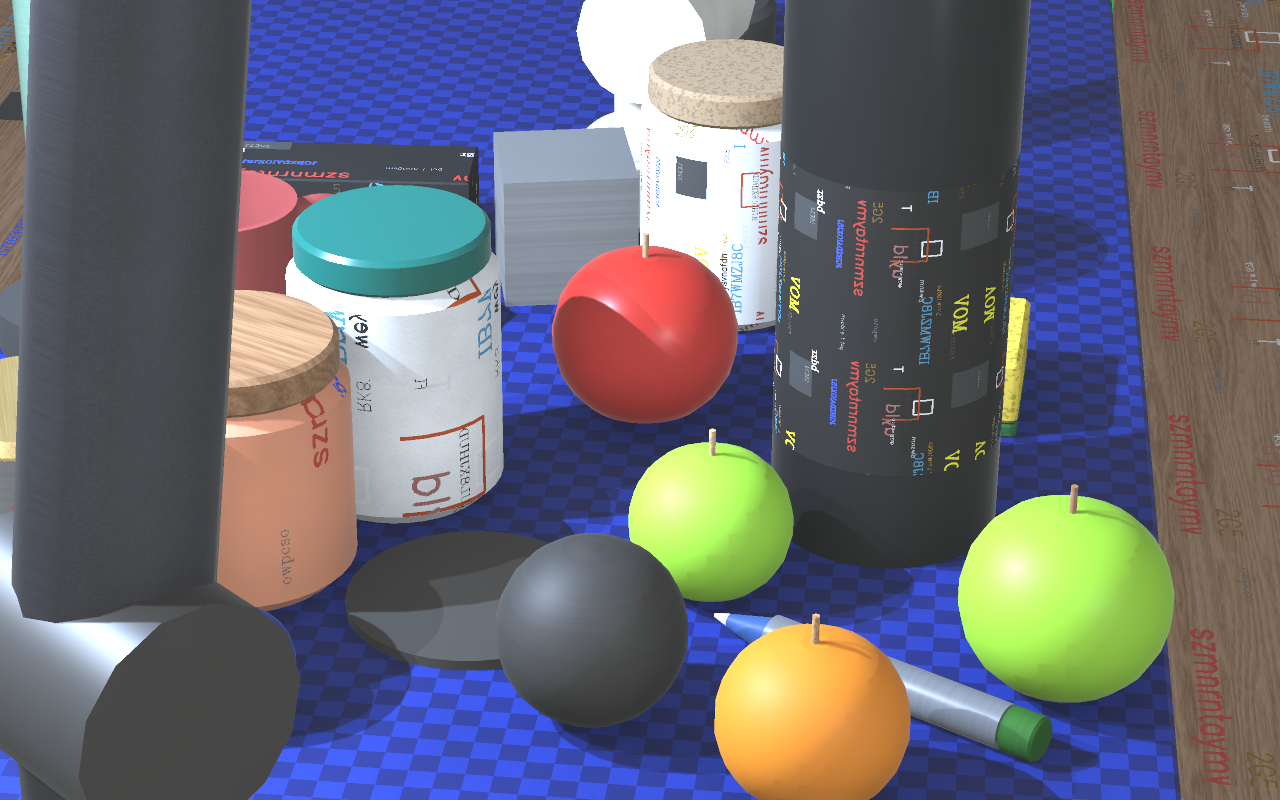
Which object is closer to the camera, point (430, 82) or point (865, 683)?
point (865, 683)

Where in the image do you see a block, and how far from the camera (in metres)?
(560,206), 1.325 metres

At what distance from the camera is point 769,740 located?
3.171 ft

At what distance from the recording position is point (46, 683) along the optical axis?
2.652ft

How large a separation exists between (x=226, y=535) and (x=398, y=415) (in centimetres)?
9.0

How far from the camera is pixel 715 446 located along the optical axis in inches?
43.31

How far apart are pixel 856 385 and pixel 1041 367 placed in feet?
0.68

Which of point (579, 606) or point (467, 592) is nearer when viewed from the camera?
point (579, 606)

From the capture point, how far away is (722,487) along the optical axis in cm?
108.9

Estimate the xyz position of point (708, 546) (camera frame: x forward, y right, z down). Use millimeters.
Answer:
(1086, 25, 53)

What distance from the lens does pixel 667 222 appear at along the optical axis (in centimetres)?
130.4

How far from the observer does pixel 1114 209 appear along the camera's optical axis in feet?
4.74

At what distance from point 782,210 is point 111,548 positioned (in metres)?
0.38

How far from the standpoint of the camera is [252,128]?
5.015 feet

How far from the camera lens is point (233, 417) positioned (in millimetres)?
1071

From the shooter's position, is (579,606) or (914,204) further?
(914,204)

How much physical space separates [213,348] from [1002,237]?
1.282ft

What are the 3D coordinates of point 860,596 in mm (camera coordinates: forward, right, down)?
(1123, 82, 73)
